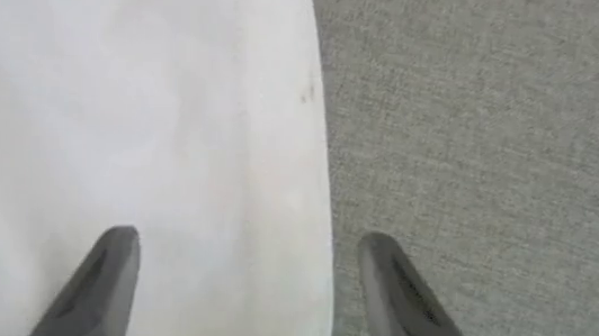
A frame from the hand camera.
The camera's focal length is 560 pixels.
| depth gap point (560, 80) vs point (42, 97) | 2 cm |
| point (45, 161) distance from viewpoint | 12 cm |
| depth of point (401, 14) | 14 cm |
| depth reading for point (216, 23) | 13 cm |
